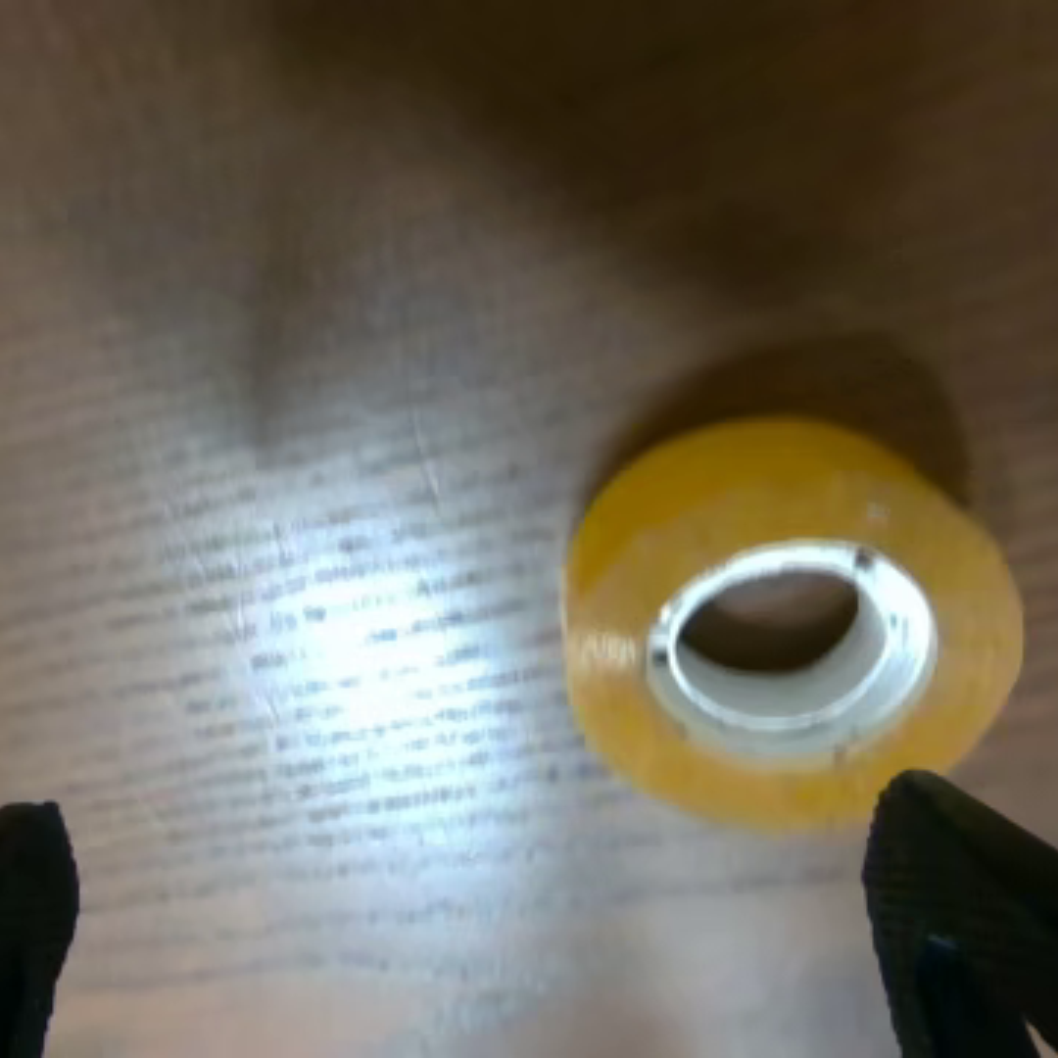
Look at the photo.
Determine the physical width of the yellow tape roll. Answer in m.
0.056 m
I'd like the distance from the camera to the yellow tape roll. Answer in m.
0.113 m
